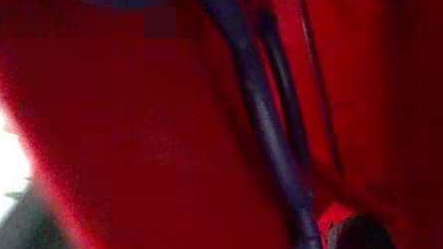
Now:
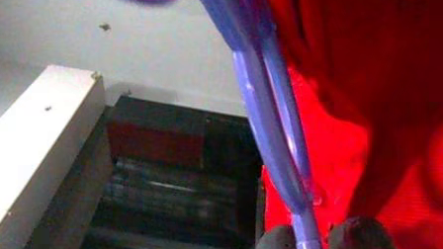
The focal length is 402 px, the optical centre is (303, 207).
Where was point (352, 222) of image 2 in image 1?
on the gripper
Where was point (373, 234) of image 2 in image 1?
on the gripper
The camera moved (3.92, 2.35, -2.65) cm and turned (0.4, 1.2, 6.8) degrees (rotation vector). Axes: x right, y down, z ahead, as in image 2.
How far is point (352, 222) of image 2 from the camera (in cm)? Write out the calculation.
Same point in image 1: it moves with the camera, so can't triangulate
Depth by eye ≈ 8.2 cm
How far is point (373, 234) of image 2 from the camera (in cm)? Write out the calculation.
Same point in image 1: it moves with the camera, so can't triangulate
Depth by eye ≈ 7.8 cm
